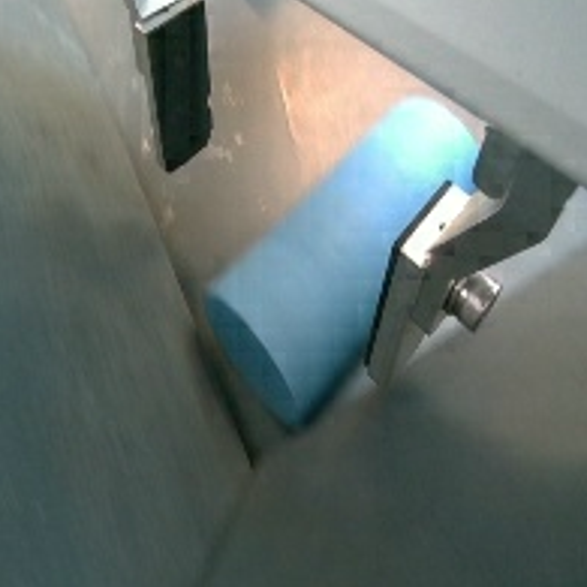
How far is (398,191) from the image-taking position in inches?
6.25

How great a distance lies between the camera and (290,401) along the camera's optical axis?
133 mm

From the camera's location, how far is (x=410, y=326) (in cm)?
12.2

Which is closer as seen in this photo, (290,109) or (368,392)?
(368,392)

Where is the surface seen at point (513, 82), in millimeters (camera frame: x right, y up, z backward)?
(29, 21, -65)

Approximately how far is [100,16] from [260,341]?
7.72 inches

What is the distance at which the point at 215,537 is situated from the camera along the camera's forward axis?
106 millimetres

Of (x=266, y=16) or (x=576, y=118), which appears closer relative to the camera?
(x=576, y=118)

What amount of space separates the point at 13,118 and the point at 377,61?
167 mm

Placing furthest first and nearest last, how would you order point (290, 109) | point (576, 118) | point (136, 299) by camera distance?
point (290, 109) > point (136, 299) > point (576, 118)

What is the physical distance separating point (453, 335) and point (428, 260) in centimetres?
6.5

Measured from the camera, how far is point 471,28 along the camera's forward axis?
0.066 meters

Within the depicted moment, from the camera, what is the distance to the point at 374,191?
0.158 m

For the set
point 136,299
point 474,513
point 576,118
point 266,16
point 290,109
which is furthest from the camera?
point 266,16

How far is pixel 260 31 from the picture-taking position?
0.248 meters

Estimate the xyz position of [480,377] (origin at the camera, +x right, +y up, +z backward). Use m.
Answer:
(0.049, -0.017, -0.128)

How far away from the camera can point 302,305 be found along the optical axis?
136mm

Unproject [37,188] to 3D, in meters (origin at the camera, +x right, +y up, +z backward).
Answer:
(-0.074, 0.023, -0.132)

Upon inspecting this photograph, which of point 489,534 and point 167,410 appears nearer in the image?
point 489,534

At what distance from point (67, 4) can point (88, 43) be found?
34 millimetres

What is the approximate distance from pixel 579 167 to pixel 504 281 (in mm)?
123

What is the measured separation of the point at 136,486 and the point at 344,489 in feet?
0.153

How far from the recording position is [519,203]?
0.094 m
